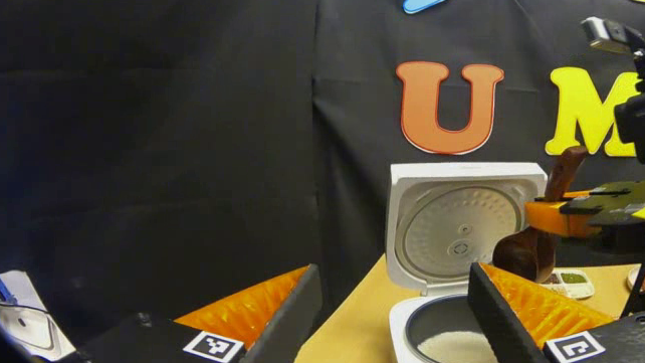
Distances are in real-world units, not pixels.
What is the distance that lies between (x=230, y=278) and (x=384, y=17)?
94.4 cm

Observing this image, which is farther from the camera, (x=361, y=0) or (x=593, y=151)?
(x=361, y=0)

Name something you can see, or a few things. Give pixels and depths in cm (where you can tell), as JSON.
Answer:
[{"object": "lid", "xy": [462, 227], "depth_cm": 41.1}, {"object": "wooden spoon", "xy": [527, 247]}]

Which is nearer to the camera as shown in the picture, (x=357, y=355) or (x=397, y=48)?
(x=357, y=355)

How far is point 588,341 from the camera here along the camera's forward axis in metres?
0.058

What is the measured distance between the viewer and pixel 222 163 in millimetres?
766

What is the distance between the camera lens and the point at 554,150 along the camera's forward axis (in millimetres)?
700

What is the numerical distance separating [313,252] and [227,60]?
2.256 feet

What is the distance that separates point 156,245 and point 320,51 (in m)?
0.756

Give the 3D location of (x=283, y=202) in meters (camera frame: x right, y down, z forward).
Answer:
(-0.112, 0.070, 0.914)

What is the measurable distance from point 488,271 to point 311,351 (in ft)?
1.517

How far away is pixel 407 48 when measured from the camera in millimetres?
815

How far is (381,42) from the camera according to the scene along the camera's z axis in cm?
83.8

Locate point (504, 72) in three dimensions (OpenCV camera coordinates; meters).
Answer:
(0.488, -0.328, 0.718)

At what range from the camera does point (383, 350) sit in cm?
47.9

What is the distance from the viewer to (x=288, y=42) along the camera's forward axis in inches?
32.32

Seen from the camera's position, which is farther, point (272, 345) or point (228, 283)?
point (228, 283)

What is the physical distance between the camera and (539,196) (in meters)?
0.364
